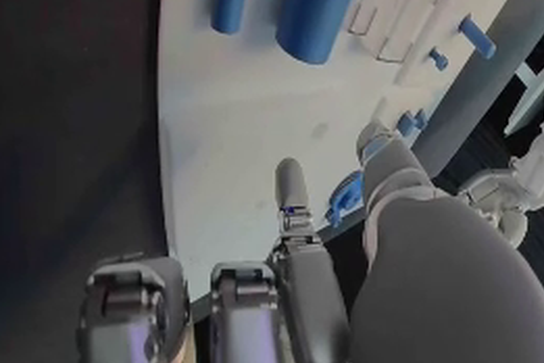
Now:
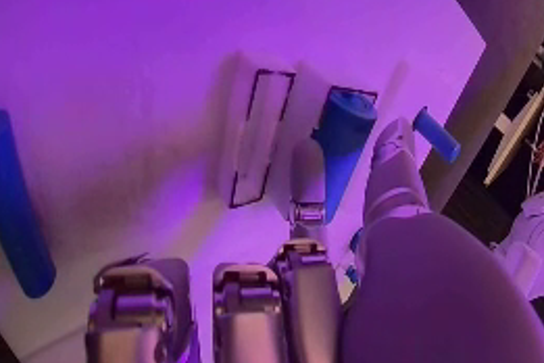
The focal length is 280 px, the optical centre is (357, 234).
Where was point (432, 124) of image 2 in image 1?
[475, 29]
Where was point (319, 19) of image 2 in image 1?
out of view
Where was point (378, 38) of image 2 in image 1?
out of view
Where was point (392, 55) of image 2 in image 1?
out of view
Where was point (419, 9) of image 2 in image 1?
out of view
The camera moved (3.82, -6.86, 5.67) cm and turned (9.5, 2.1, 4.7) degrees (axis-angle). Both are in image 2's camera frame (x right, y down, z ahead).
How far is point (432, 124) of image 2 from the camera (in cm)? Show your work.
In image 1: (475, 29)
Lens distortion: too large to triangulate
Estimated depth ≈ 22.1 cm
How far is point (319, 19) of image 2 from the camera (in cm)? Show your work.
In image 1: out of view, so can't triangulate
Estimated depth ≈ 10.9 cm
